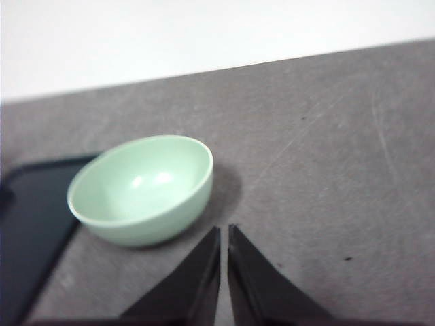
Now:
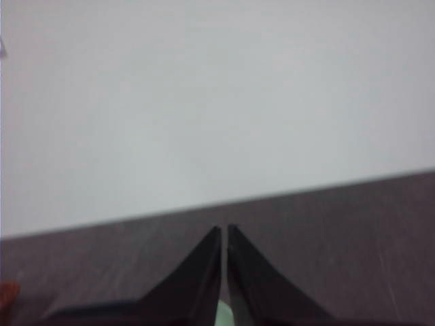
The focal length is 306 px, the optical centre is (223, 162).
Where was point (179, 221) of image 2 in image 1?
[156, 87]
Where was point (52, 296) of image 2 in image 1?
[17, 153]
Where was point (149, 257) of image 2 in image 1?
[122, 118]
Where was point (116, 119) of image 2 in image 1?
out of view
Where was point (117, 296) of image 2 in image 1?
[87, 151]
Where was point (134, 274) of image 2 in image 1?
[106, 133]
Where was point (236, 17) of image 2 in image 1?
out of view
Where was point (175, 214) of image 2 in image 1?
[151, 83]
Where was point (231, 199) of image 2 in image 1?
[214, 66]
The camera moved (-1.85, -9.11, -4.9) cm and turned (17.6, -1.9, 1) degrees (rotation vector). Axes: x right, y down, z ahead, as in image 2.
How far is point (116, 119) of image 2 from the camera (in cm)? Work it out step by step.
In image 1: out of view, so can't triangulate
Depth: about 72.8 cm
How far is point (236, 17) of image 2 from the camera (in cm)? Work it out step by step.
In image 1: out of view, so can't triangulate
Depth: about 64.9 cm
